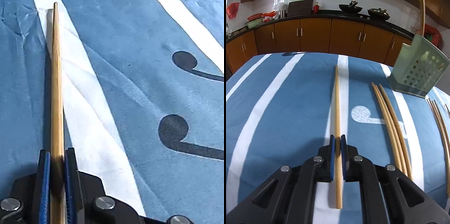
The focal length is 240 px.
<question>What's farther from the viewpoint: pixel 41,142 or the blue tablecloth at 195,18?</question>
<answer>blue tablecloth at 195,18</answer>
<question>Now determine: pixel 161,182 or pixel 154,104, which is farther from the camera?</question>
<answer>pixel 154,104</answer>
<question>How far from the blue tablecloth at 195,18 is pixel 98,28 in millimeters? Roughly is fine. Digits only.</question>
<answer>112</answer>
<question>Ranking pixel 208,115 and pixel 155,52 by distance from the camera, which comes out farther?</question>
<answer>pixel 155,52</answer>
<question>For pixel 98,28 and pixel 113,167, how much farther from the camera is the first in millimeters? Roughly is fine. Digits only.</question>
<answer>77</answer>
